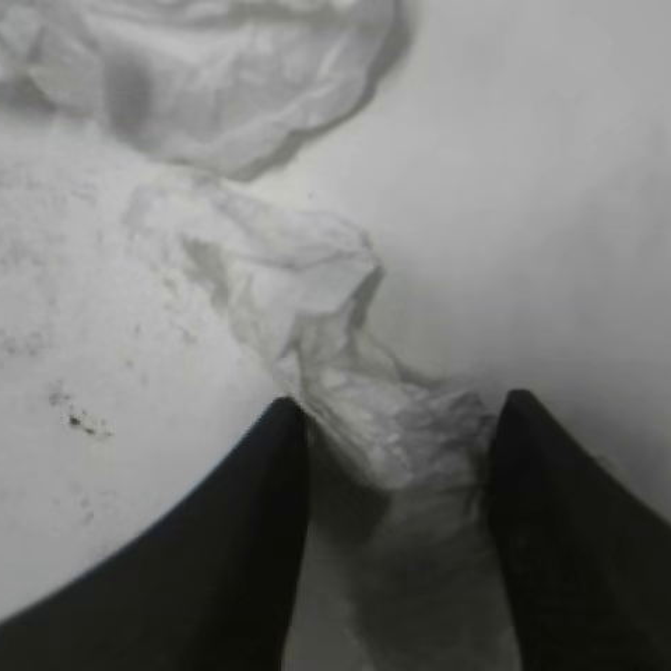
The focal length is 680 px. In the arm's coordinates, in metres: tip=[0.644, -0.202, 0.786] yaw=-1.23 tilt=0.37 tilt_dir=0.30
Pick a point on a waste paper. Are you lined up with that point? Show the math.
Waste paper: at (379, 420)
Spot straight below the gripper: (403, 454)
Error right in the picture ~ -0.004 m
Error up in the picture ~ 0.007 m
Picture right, in the arm's axes = (cos(yaw), sin(yaw)) = (cos(-1.23), sin(-1.23)) = (0.334, -0.942)
Picture up, in the arm's axes = (-sin(yaw), cos(yaw)) = (0.942, 0.334)
Move = error right * picture right + error up * picture up = -0.004 * (0.334, -0.942) + 0.007 * (0.942, 0.334) = (0.005, 0.006) m
Target = tip + move = (0.644, -0.202) + (0.005, 0.006) = (0.649, -0.196) m
Distance to move = sqrt(0.005**2 + 0.006**2) = 0.008 m
Lined up (within 0.02 m)? 0.008 < 0.02, so yes
